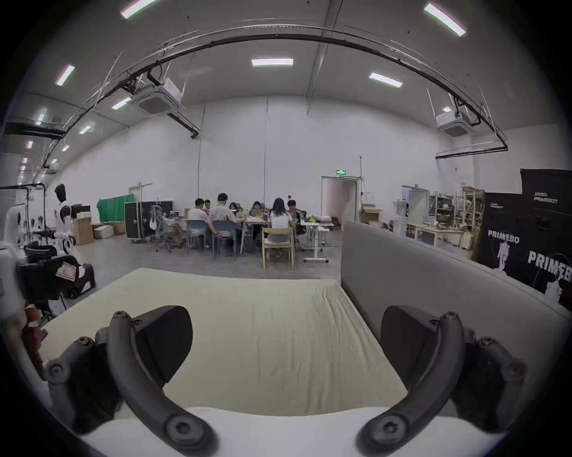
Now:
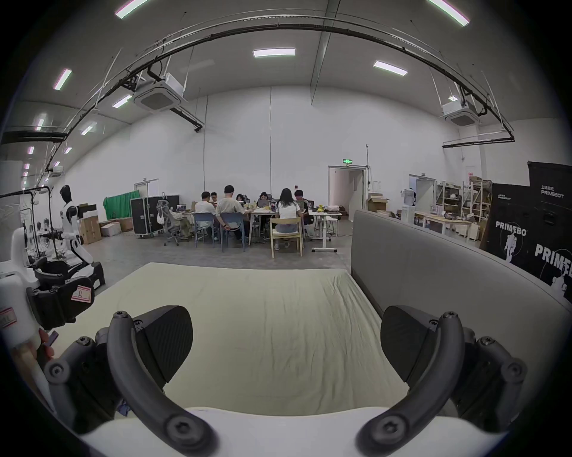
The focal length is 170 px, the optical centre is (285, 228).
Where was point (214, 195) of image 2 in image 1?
[207, 202]
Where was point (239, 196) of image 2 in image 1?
[232, 205]
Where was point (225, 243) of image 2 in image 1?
[217, 252]
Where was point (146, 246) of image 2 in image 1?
[138, 251]
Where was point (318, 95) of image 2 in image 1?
[313, 105]
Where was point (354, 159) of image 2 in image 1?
[347, 170]
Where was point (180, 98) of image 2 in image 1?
[178, 103]
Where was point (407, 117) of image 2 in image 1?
[401, 129]
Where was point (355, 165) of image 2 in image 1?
[348, 176]
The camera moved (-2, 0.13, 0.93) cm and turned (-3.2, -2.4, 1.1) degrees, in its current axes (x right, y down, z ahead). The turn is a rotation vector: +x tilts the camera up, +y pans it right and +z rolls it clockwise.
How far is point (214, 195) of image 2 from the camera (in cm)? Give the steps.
In image 1: (207, 202)
Lens distortion: too large to triangulate
Depth ~ 513.4 cm
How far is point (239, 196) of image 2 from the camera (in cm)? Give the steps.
In image 1: (232, 205)
Lens distortion: small
Without the rotation = (232, 205) rotated by (3.2, 2.4, -1.1) degrees = (239, 197)
Parallax in y = 197 - 196 = 1 px, too small to triangulate
Depth ~ 484.8 cm
